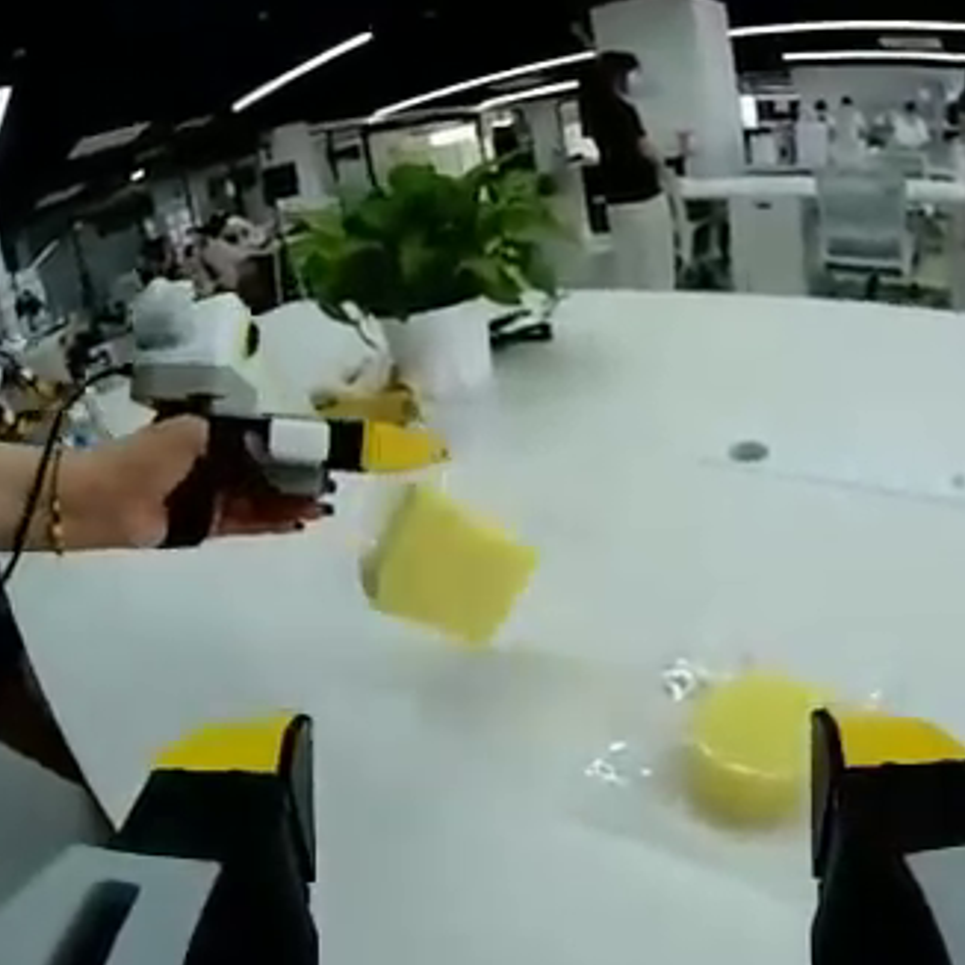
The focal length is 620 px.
**How much jaw opening does the yellow silicone block seen at (444, 568) require? In meters, please. Roughly is fine. Tell me briefly.**
I'd put it at 0.08 m.

**I'd like to know the distance between the potted plant seen at (423, 249) and the yellow silicone block seen at (444, 568). In meters, please. Roughly is fine. Tell me briefly.**
Looks like 0.48 m.

